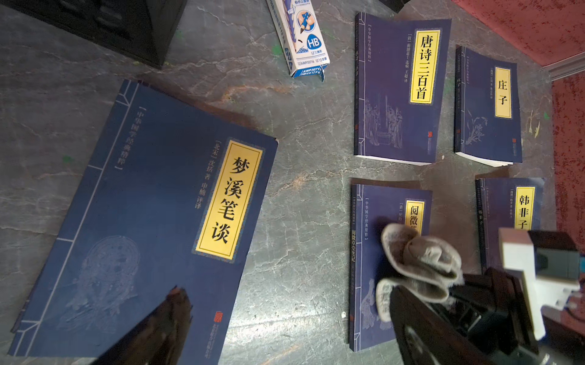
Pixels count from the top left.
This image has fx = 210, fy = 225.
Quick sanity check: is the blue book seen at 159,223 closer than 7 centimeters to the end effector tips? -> No.
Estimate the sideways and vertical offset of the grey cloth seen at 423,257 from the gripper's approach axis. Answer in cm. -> right by 15, then down by 9
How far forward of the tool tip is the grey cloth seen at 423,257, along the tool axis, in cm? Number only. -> 11
